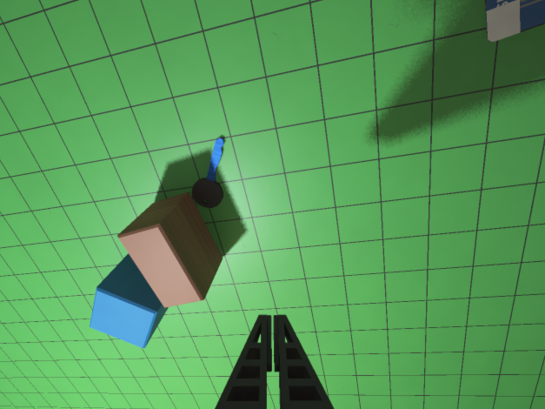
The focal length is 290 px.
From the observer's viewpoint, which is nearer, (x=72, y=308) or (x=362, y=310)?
(x=362, y=310)

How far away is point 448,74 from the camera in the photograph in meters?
0.165

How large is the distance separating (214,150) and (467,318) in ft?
0.790

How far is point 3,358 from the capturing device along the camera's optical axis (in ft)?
1.166

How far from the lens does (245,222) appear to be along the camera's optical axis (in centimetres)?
22.5

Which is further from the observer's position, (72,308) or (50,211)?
(72,308)

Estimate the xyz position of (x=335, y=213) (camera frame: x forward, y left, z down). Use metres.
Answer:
(0.212, -0.045, 0.007)

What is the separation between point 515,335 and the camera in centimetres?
24.2

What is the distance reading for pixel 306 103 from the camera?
0.595ft

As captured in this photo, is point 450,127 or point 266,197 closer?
point 450,127

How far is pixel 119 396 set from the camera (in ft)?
1.183

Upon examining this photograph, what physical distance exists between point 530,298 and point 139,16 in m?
0.332

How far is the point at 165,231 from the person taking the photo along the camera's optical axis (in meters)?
0.179

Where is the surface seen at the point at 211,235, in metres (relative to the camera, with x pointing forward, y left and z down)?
(0.235, 0.049, 0.025)

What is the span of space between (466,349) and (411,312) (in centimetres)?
6.4

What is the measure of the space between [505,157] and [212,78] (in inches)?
7.35

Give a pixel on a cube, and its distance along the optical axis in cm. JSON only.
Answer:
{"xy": [127, 305], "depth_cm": 21.5}

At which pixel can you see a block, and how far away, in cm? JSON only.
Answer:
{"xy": [173, 250], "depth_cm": 18.3}

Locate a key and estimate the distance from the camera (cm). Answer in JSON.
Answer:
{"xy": [209, 183], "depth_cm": 21.1}

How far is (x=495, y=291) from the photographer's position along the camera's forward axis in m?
0.225
